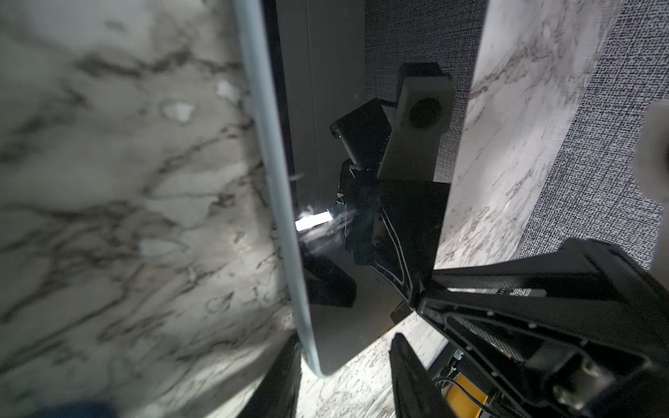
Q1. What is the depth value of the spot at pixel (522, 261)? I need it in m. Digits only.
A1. 0.124

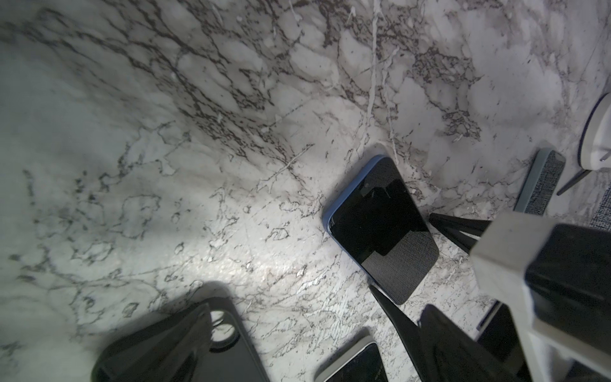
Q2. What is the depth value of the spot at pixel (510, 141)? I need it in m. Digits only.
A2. 0.249

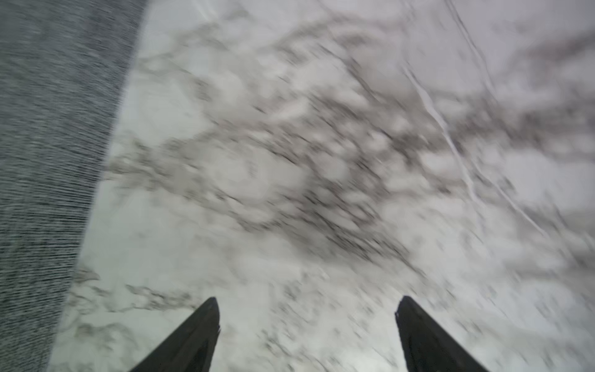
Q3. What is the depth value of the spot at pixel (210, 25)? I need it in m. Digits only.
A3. 0.264

